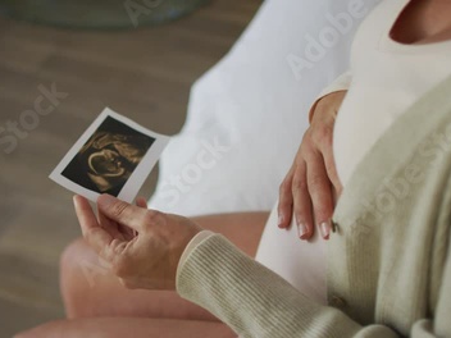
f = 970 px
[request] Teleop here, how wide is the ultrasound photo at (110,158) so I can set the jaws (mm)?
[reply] 84
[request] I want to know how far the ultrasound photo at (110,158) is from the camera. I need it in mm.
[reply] 958
